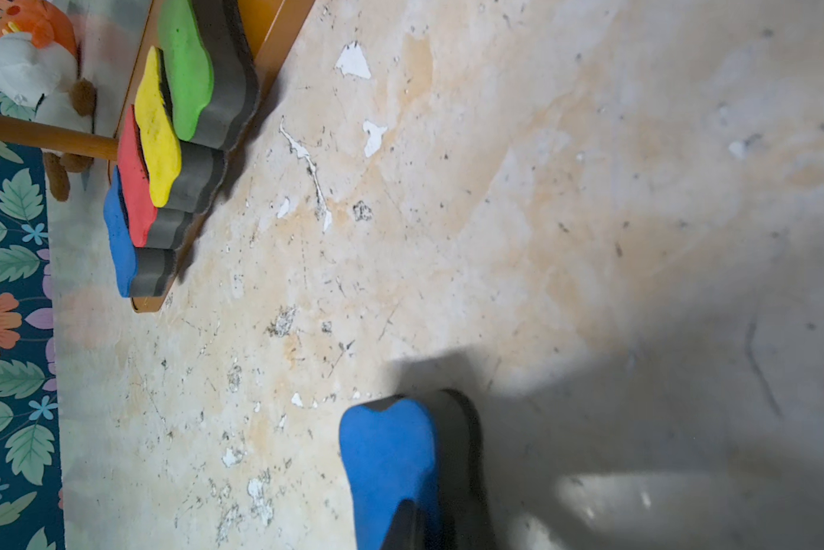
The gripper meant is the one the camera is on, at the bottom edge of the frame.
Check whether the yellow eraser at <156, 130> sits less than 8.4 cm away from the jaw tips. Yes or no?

No.

